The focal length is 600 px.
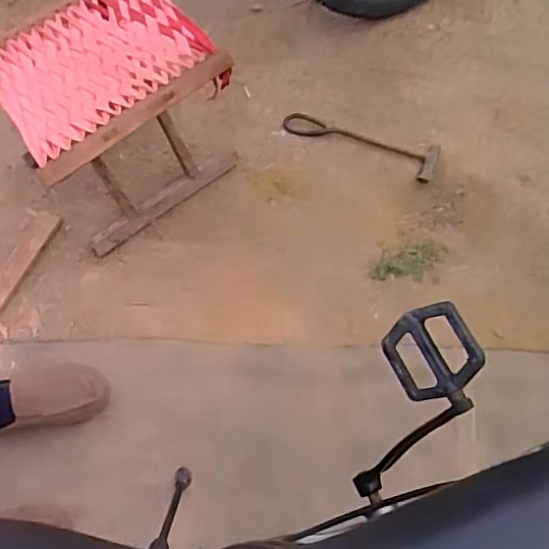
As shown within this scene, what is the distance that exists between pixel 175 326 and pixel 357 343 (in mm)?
308

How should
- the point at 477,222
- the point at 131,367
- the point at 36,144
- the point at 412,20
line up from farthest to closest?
1. the point at 412,20
2. the point at 477,222
3. the point at 131,367
4. the point at 36,144

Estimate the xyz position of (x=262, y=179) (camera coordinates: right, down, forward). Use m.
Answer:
(-0.023, -0.174, 1.098)

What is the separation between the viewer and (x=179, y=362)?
99.2 cm

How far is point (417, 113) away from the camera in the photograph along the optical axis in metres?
1.139

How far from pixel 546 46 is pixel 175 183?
0.770m

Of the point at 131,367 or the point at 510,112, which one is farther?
the point at 510,112

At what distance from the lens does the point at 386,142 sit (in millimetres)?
1124

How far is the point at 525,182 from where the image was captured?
112.7 cm

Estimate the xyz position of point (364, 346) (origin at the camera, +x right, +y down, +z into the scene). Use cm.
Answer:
(14.9, 12.0, 99.3)

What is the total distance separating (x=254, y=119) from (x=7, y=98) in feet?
1.474

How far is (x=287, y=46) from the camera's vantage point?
116.6 centimetres

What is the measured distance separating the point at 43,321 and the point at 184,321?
24.3 cm

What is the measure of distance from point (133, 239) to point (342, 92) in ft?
1.601

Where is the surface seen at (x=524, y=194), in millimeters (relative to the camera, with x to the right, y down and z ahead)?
(465, -150, 1125)

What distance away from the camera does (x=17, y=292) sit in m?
1.023

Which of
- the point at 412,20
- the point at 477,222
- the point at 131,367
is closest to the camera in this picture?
the point at 131,367

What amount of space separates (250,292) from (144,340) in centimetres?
19.8

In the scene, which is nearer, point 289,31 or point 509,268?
point 509,268

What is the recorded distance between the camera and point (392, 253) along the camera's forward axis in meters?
1.063

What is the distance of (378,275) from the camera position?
105.2cm

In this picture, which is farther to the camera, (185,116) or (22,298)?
(185,116)

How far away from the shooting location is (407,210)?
111.4 cm
